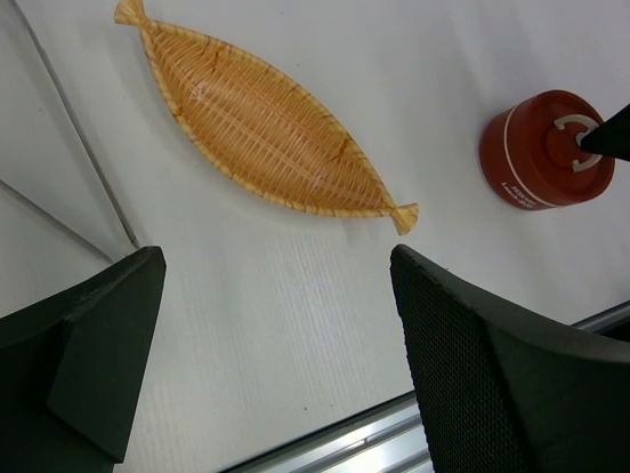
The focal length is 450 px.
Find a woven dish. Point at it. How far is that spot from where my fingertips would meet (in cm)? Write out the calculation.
Where the fingertips would meet: at (273, 257), depth ≈ 14.9 cm
Woven dish: at (253, 121), depth ≈ 39.5 cm
Forward = object depth - fingertip depth = 39.5 - 14.9 = 24.6 cm
Right of the fingertips ≈ -1.6 cm
Down from the fingertips ≈ -8.8 cm
Straight-line distance = √(forward² + right² + down²) = √(24.6² + (-1.6)² + (-8.8)²) = 26.2 cm
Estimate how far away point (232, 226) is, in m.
0.378
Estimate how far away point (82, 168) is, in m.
0.349
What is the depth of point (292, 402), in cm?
36.5
